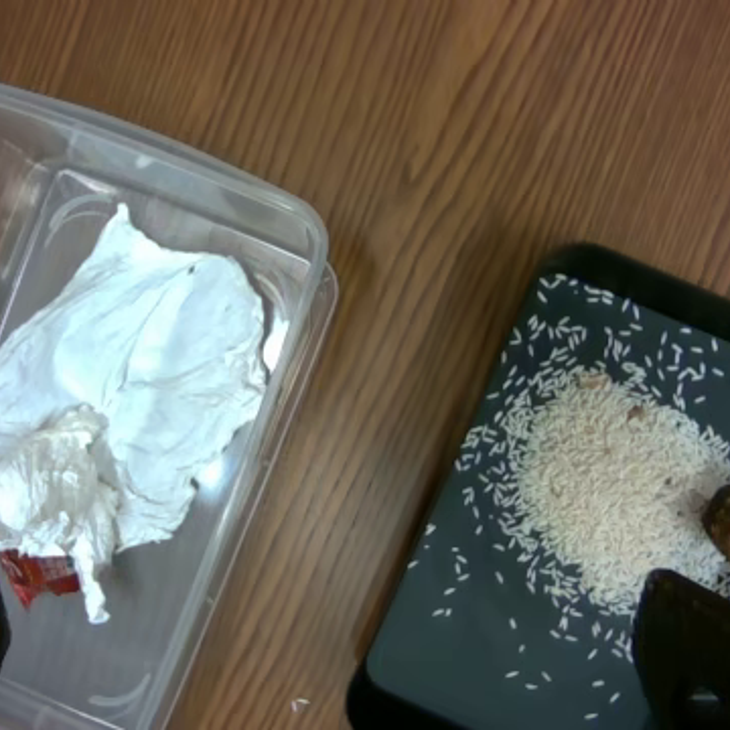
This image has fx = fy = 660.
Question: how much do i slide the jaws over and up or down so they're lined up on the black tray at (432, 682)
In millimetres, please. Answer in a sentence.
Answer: Aiming the tool tip at the black tray at (432, 682) without moving forward requires 63 mm right and 241 mm down.

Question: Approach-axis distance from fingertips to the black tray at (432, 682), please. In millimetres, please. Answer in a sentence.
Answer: The gripper's remaining advance to be level with the black tray at (432, 682) is 186 mm.

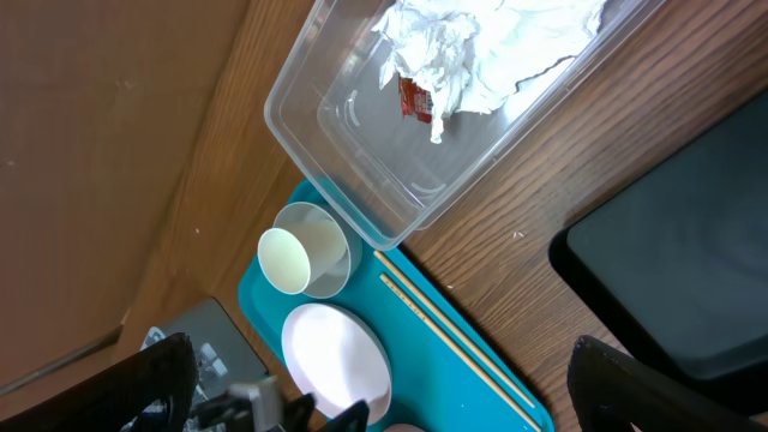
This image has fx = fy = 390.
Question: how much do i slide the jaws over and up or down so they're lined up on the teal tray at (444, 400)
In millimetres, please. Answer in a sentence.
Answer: Aiming the tool tip at the teal tray at (444, 400) without moving forward requires 76 mm right and 332 mm down.

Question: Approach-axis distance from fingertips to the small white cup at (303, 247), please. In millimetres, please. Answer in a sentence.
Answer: The gripper's remaining advance to be level with the small white cup at (303, 247) is 286 mm.

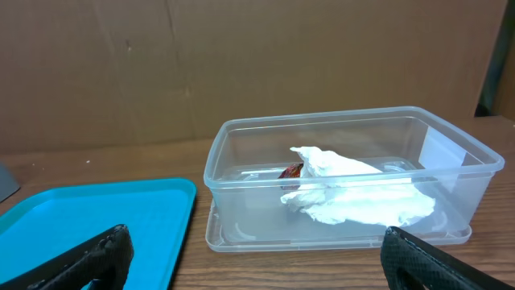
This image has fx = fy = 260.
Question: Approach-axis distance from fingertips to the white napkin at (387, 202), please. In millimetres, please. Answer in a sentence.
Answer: The gripper's remaining advance to be level with the white napkin at (387, 202) is 205 mm.

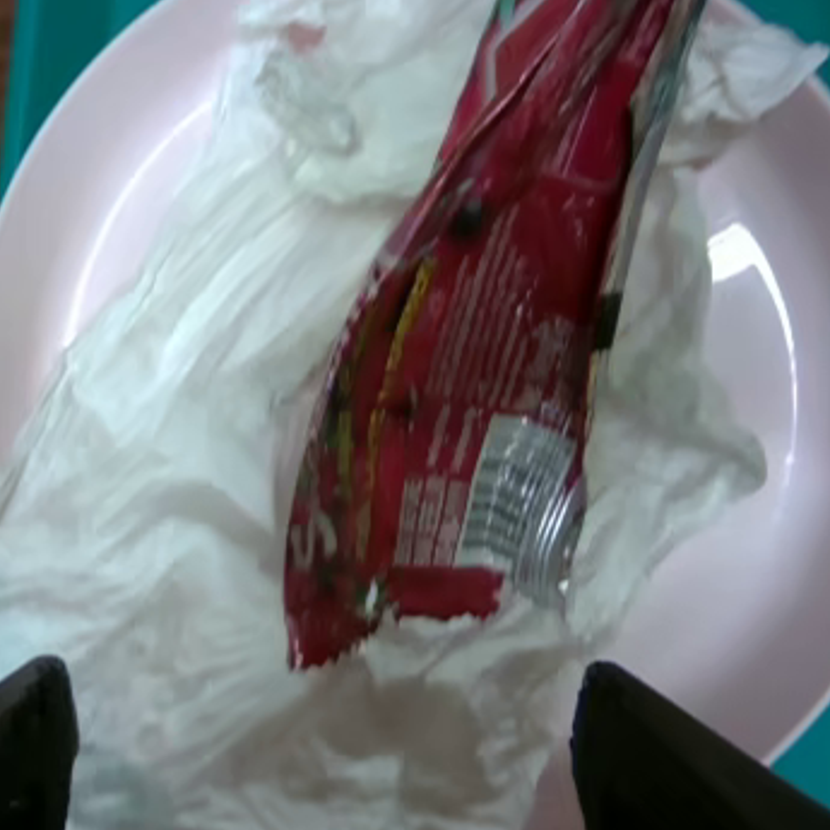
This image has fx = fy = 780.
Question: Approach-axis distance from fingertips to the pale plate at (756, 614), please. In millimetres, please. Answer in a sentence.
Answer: The gripper's remaining advance to be level with the pale plate at (756, 614) is 46 mm.

